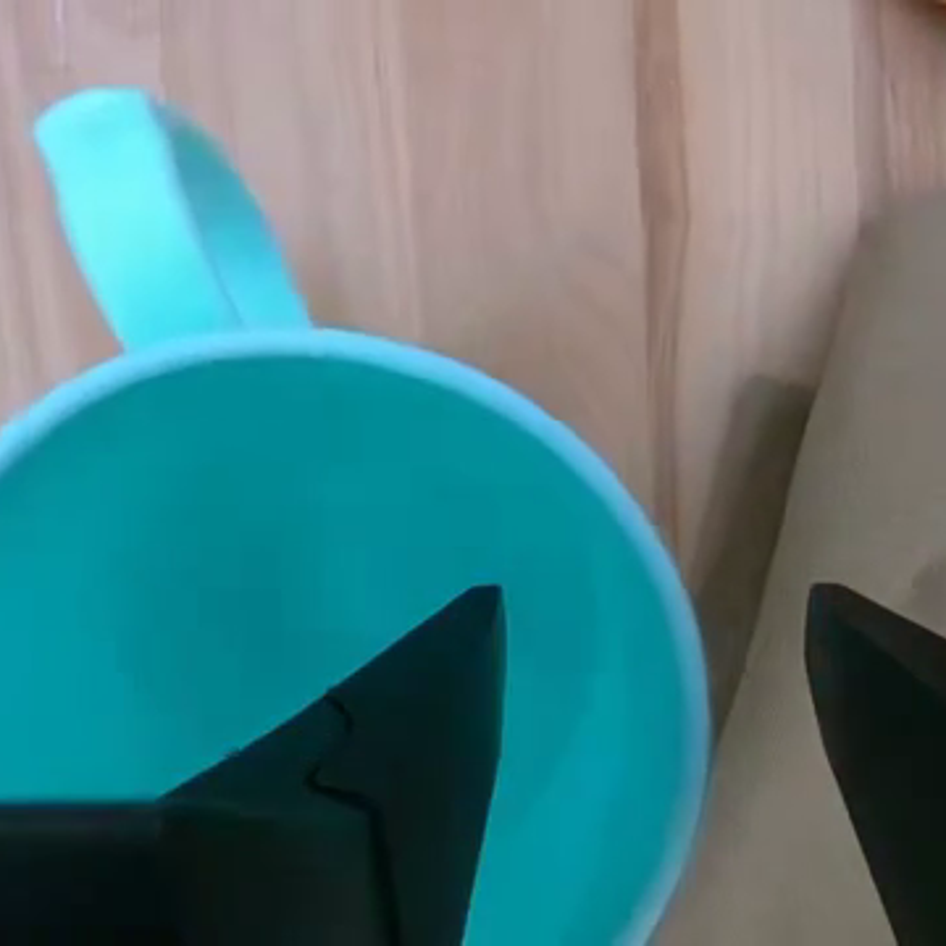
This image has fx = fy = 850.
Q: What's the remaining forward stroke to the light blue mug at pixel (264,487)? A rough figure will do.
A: 2 cm
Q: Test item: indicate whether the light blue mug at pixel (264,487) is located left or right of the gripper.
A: left
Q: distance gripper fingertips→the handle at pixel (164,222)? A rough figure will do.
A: 7 cm
